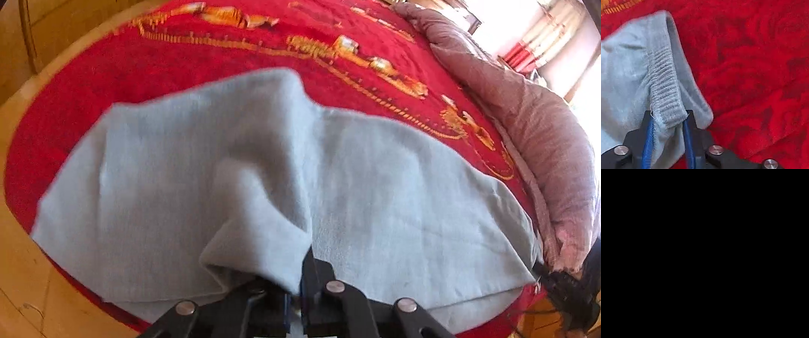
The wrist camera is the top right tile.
Q1. How far off is the bedspread at column 757, row 54 from whoever took this picture (inches)?
A1. About 6 inches

Q2. Say which is nearer to the lens: the spot at column 797, row 104 or the spot at column 757, row 66.
A2. The spot at column 797, row 104

Q3. Looking at this photo, what's the depth of the spot at column 796, row 118 (inches)?
A3. About 5 inches

Q4. How far does the camera sit from the spot at column 637, row 107 (inches)?
A4. About 5 inches

Q5. Checking: how far is the spot at column 772, row 105 from my camera right now (inches)?
A5. About 5 inches

